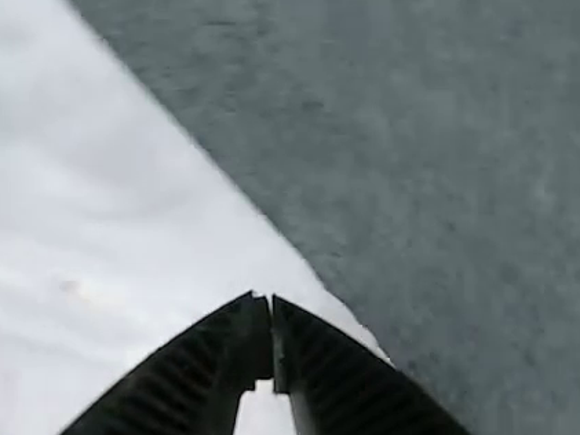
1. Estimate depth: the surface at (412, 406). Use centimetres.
9.8
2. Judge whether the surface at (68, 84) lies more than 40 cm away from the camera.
Nope.
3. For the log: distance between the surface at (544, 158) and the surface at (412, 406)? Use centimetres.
24.7
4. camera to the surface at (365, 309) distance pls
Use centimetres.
27.7
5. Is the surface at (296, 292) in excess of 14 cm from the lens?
Yep.
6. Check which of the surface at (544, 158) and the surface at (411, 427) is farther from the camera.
surface at (544, 158)
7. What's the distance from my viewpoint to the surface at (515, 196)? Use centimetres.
30.5
